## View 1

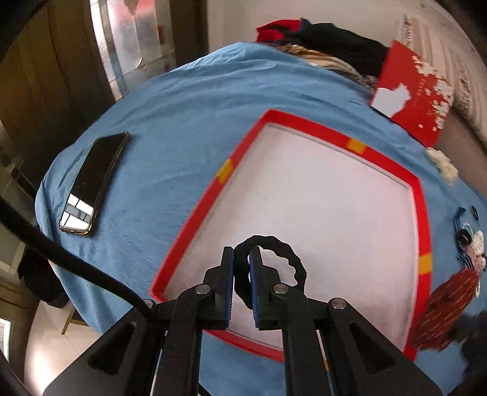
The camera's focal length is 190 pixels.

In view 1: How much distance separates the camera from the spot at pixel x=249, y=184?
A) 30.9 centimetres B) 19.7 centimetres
B
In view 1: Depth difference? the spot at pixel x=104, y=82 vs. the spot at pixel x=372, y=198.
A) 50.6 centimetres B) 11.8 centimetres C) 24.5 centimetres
C
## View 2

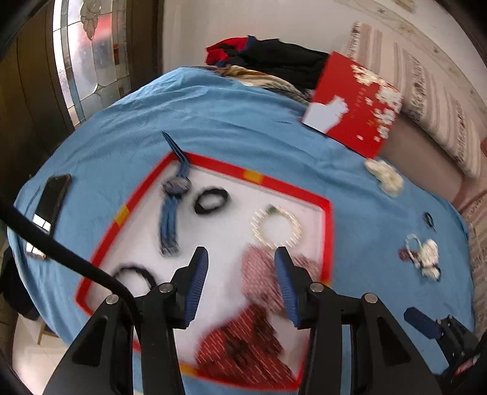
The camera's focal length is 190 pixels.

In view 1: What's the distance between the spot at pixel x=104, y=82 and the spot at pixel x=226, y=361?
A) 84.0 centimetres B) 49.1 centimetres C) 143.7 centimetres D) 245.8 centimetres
A
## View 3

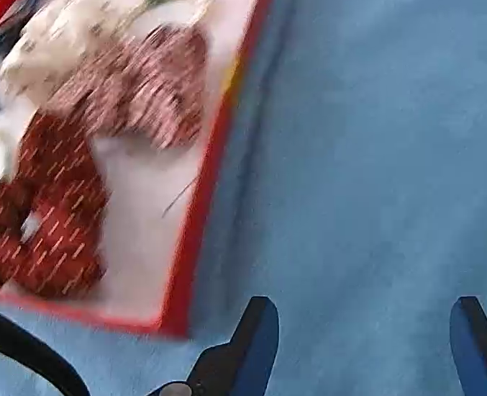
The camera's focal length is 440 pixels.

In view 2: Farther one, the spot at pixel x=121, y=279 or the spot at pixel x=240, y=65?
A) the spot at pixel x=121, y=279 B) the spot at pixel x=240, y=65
B
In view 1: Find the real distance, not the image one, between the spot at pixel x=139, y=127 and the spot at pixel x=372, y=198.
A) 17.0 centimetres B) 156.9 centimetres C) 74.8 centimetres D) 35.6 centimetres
D
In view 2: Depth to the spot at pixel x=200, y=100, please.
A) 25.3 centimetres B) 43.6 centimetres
B
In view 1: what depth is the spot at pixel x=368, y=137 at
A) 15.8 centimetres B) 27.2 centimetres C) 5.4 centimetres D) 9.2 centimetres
B
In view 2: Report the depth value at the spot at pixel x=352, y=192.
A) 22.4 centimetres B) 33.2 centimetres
B
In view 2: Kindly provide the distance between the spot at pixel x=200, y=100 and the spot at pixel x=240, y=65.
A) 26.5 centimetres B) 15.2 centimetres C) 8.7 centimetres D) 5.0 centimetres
A
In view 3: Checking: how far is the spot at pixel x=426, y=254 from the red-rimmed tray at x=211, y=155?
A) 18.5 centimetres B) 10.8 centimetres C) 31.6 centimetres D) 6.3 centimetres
B
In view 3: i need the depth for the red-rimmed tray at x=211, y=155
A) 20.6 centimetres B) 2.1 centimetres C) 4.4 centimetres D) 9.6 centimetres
A
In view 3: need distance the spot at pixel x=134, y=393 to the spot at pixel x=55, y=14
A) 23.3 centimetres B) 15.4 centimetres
A
